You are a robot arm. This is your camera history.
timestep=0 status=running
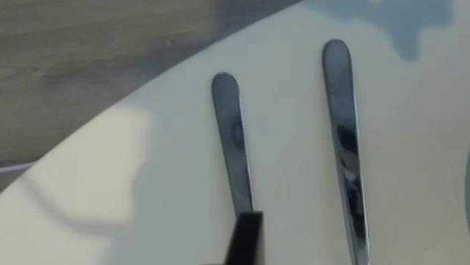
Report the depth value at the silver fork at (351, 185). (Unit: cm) 26.8 cm
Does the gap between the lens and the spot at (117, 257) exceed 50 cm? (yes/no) no
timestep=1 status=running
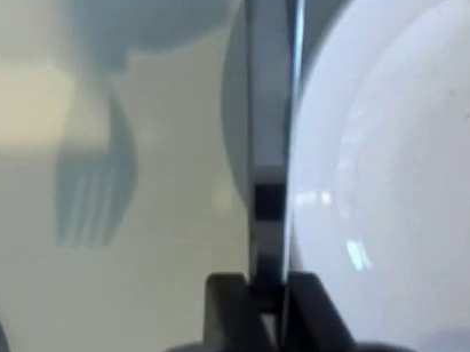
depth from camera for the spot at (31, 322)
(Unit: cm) 31.0 cm
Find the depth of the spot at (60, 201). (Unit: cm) 31.2 cm
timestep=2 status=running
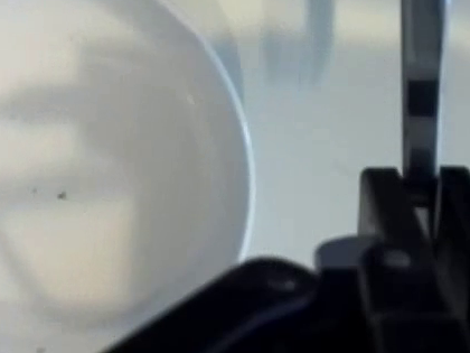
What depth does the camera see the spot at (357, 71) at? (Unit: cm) 34.2 cm
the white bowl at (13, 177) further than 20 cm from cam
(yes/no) yes
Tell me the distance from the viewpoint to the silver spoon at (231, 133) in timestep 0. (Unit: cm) 27.5 cm
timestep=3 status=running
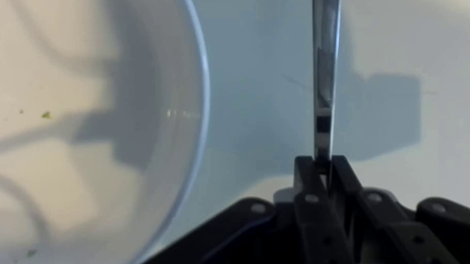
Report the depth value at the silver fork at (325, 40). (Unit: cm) 15.3 cm
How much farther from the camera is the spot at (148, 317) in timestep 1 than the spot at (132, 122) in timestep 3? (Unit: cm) 13.4 cm
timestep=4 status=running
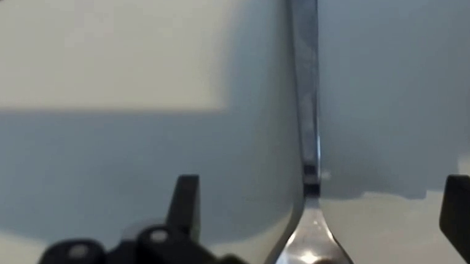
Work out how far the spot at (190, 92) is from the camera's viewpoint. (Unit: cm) 18.0 cm
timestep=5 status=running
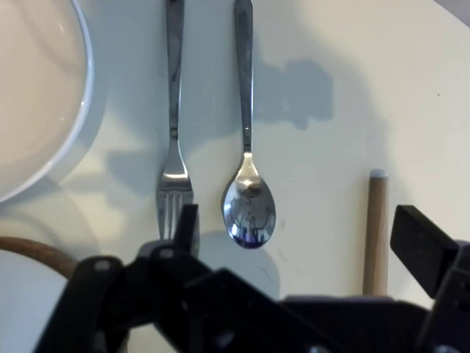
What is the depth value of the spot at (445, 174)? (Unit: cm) 29.1 cm
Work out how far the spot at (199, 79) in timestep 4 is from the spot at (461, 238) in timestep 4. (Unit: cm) 10.9 cm
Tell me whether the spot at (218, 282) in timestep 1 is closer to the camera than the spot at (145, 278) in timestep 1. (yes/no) yes
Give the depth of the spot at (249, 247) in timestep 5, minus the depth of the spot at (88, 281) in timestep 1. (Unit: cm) -5.9 cm
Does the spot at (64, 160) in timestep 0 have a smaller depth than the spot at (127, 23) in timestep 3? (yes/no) no
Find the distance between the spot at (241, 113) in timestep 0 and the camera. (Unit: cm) 27.5 cm
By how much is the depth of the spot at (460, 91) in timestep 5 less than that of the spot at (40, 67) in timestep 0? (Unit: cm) 78.2 cm
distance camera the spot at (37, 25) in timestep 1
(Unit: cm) 31.2 cm
